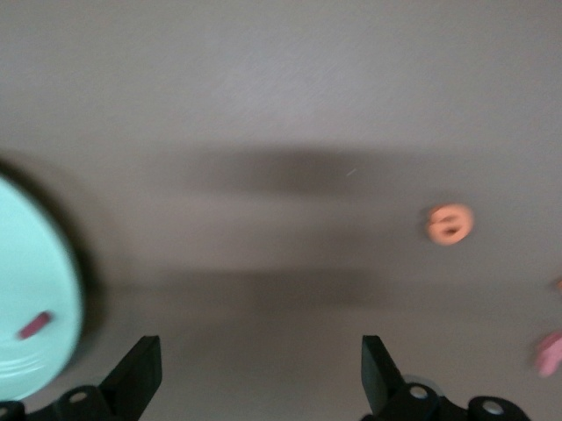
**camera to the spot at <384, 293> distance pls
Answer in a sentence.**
Looking through the camera, the spot at <384, 293> is about 0.244 meters away.

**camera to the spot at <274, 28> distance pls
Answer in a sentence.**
The camera is separated from the spot at <274, 28> by 0.202 meters.

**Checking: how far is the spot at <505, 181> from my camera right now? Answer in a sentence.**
The range from the camera to the spot at <505, 181> is 0.219 meters.

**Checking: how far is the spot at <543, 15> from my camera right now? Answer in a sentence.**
The spot at <543, 15> lies at roughly 0.194 meters from the camera.

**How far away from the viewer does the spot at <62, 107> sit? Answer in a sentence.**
In camera coordinates, the spot at <62, 107> has a depth of 0.221 meters.

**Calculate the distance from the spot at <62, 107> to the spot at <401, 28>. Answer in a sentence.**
Taking depth into account, the spot at <62, 107> and the spot at <401, 28> are 0.219 meters apart.

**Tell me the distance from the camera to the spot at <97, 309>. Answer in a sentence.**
The spot at <97, 309> is at a depth of 0.259 meters.

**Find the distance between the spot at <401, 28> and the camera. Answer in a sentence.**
From the lens, the spot at <401, 28> is about 0.199 meters away.

